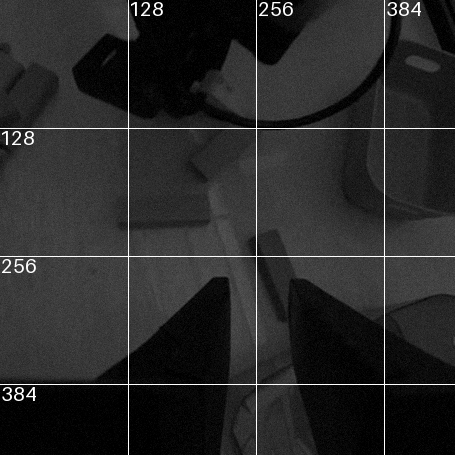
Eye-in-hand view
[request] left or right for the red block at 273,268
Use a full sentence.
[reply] Aligning the TCP with the red block at 273,268 requires a shift to the right.
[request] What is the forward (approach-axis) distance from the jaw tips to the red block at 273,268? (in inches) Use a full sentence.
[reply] Looking down the gripper's axis, the fingertips are behind the red block at 273,268 by 8.6 in.
